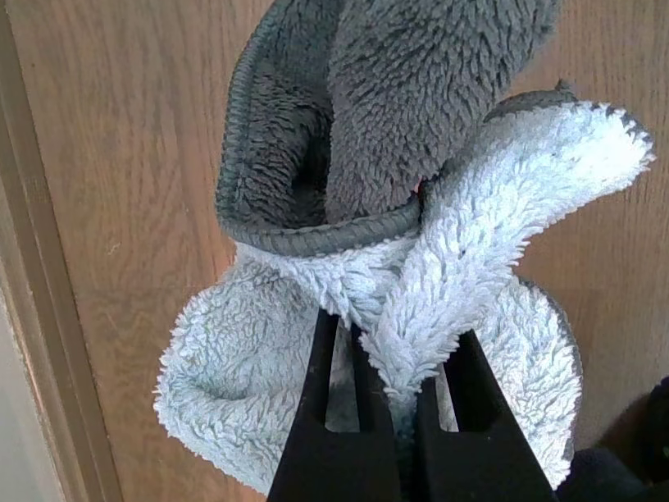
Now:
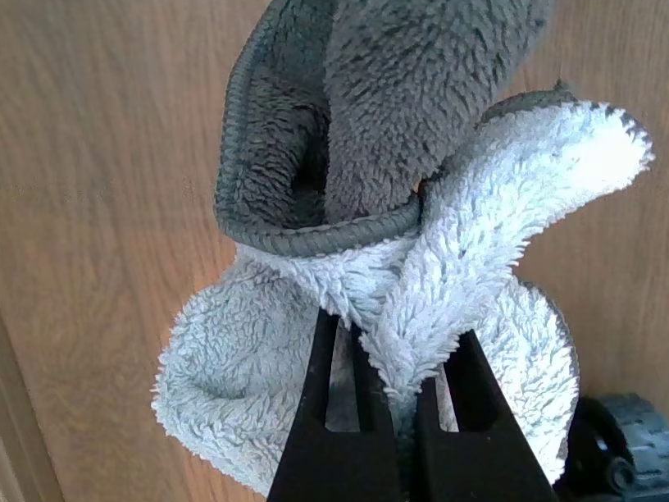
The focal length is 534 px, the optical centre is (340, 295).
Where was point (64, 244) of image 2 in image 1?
[125, 150]
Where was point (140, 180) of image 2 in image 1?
[208, 84]
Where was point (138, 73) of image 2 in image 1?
out of view
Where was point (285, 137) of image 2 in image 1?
moved
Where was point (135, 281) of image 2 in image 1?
[194, 197]
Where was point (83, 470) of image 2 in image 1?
[126, 397]
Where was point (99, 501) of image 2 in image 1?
[139, 432]
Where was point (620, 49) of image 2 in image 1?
out of view
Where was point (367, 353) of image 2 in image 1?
on the gripper
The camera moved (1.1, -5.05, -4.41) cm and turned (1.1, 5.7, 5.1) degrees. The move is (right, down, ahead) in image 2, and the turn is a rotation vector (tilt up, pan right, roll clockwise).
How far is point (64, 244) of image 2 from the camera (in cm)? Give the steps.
In image 1: (125, 150)
Lens distortion: small
Without the rotation = (125, 150) rotated by (-1.1, -5.7, -5.1) degrees = (49, 177)
Shift in y = 177 - 244 = -67 px
Pixels from centre = 177 - 295 = -118 px
Depth = (focal length · move down - pixels from centre · move ahead) / shift = (534 · (-5.05) - (-118) · (-4.41)) / (-67) = (-2696.7 - 520.38) / (-67) = -3217.08 / (-67) = 48.0 cm
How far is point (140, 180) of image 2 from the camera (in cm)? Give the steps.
In image 1: (208, 84)
Lens distortion: small
Without the rotation = (208, 84) rotated by (-1.1, -5.7, -5.1) degrees = (133, 104)
Shift in y = 104 - 180 = -76 px
Pixels from centre = 104 - 295 = -191 px
Depth = (focal length · move down - pixels from centre · move ahead) / shift = (534 · (-5.05) - (-191) · (-4.41)) / (-76) = (-2696.7 - 842.31) / (-76) = -3539.01 / (-76) = 46.6 cm
